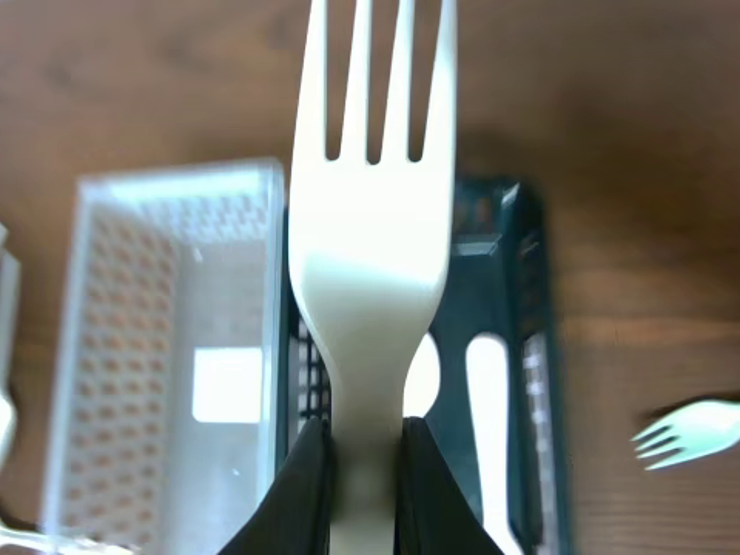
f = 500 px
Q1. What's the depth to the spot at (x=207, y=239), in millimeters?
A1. about 339 mm

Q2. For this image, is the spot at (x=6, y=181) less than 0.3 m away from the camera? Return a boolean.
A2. false

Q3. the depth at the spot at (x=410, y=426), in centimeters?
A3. about 9.3 cm

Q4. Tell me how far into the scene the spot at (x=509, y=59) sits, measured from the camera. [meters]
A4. about 0.318 m

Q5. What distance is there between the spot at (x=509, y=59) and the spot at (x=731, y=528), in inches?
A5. about 11.4 in

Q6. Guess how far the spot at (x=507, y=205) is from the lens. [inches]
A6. about 9.6 in

